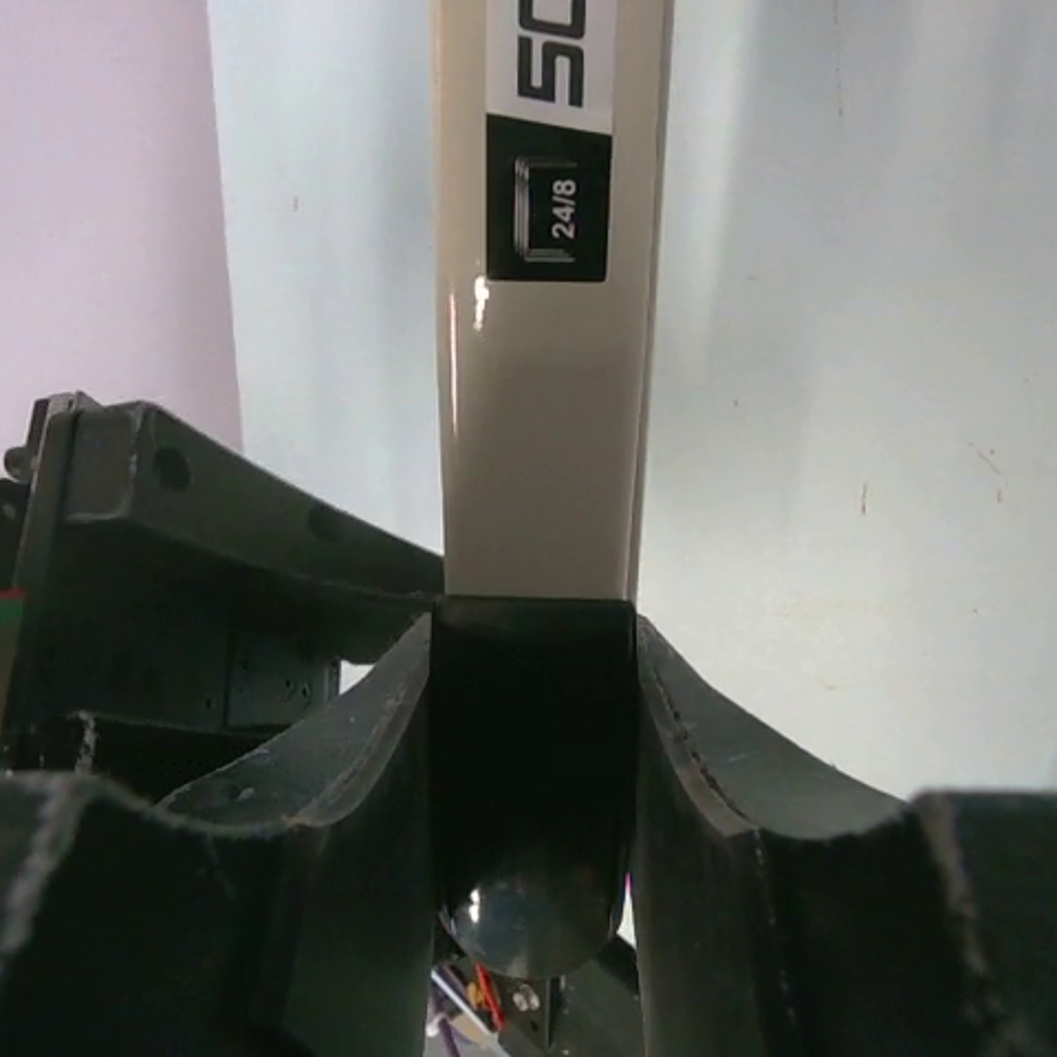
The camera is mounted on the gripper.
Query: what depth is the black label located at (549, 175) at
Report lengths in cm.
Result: 10.7 centimeters from the camera.
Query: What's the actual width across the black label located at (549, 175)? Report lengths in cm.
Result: That'd be about 1.5 centimeters.
